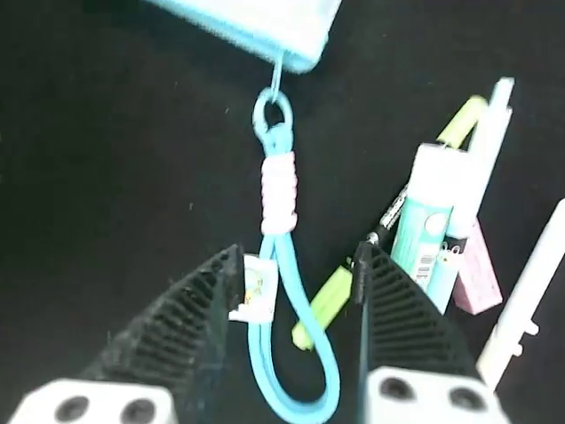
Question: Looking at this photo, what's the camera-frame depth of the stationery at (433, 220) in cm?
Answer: 17.2 cm.

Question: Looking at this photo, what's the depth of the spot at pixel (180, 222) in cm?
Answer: 18.6 cm.

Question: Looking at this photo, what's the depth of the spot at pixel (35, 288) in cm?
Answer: 17.9 cm.

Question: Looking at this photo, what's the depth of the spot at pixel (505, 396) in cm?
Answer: 21.6 cm.

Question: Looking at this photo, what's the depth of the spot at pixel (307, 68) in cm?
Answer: 18.3 cm.

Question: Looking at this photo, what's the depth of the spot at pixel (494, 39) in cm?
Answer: 19.8 cm.

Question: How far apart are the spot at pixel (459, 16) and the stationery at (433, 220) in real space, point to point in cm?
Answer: 10.3 cm.

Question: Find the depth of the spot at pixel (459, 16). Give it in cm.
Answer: 19.5 cm.

